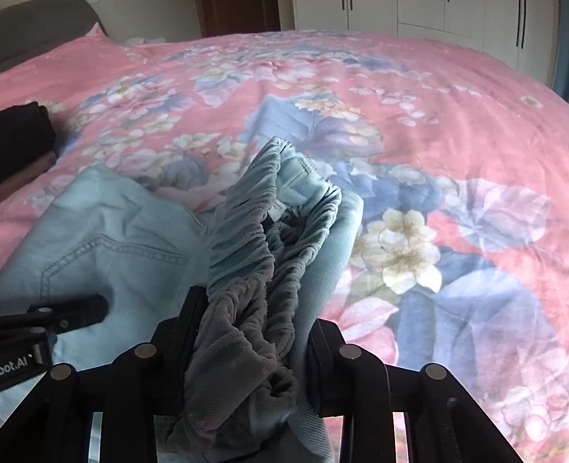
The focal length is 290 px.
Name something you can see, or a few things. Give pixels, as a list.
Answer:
- bunched elastic waistband [264, 230]

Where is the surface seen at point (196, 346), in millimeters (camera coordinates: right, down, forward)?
(-27, 36, 84)

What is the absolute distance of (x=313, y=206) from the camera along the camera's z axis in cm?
13.0

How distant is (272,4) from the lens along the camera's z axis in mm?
2438

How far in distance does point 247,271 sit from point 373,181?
0.18 metres

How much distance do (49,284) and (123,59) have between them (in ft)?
3.62

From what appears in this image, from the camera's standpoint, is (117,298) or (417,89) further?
(417,89)

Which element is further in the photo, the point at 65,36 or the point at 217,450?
the point at 65,36

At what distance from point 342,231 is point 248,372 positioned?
0.249 ft

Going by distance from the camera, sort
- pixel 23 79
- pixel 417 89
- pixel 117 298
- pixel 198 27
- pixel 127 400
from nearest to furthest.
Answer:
pixel 127 400 < pixel 117 298 < pixel 417 89 < pixel 23 79 < pixel 198 27

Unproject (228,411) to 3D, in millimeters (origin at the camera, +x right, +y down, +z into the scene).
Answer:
(-14, 51, 70)

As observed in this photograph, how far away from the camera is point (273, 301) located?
3.99 inches

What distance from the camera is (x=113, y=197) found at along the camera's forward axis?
17.8 cm

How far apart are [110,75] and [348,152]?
92.8 cm

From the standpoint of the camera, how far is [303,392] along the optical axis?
8.3 cm

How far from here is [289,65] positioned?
50.2 centimetres

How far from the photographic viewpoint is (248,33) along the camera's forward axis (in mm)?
2714

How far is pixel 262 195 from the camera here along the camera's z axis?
4.49 inches
